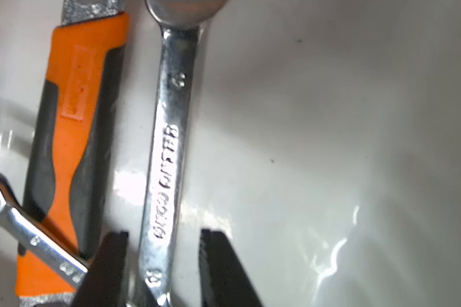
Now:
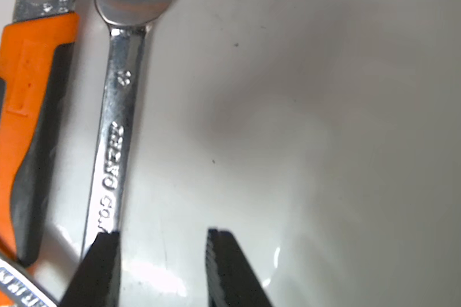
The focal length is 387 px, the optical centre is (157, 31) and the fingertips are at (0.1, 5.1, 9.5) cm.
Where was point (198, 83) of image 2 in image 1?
[255, 81]
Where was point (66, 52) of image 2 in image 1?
[118, 55]
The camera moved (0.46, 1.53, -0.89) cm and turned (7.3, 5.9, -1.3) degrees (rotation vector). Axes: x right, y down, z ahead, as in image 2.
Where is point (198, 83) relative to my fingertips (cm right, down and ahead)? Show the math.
In image 1: (255, 81)
Lens distortion: small
Without the rotation = (255, 81) rotated by (-7.3, -5.9, 1.3) degrees = (214, 133)
Parallax in y = 133 - 83 = 50 px
Pixels from centre = 133 - 31 = 102 px
Depth = (focal length * move down - pixels from centre * move ahead) / parallax = (387 * 1.53 - 102 * (-0.89)) / 50 = (592.11 - (-90.78)) / 50 = 682.89 / 50 = 13.7 cm
Right of the camera = (x - centre x) * depth / focal length = (198 - 157) * 13.7 / 387 = 1.5 cm
Down from the camera = (y - centre y) * depth / focal length = (83 - 31) * 13.7 / 387 = 1.8 cm
From the fingertips = (right, down, depth) - fingertips = (1.5, 1.8, 13.7) - (0.1, 5.1, 9.5) = (1.4, -3.3, 4.2) cm
If I closed now, would that point be between the fingertips? no
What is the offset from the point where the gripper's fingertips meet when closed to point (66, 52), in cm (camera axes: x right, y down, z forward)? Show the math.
In image 1: (118, 55)
Lens distortion: small
Without the rotation = (118, 55) rotated by (-7.3, -5.9, 1.3) degrees = (75, 105)
Parallax in y = 105 - 52 = 53 px
Pixels from centre = 105 - 31 = 74 px
Depth = (focal length * move down - pixels from centre * move ahead) / parallax = (387 * 1.53 - 74 * (-0.89)) / 53 = (592.11 - (-65.86)) / 53 = 657.97 / 53 = 12.4 cm
Right of the camera = (x - centre x) * depth / focal length = (66 - 157) * 12.4 / 387 = -2.9 cm
Down from the camera = (y - centre y) * depth / focal length = (52 - 31) * 12.4 / 387 = 0.7 cm
From the fingertips = (right, down, depth) - fingertips = (-2.9, 0.7, 12.4) - (0.1, 5.1, 9.5) = (-3.0, -4.4, 2.9) cm
If I closed now, would that point be between the fingertips? no
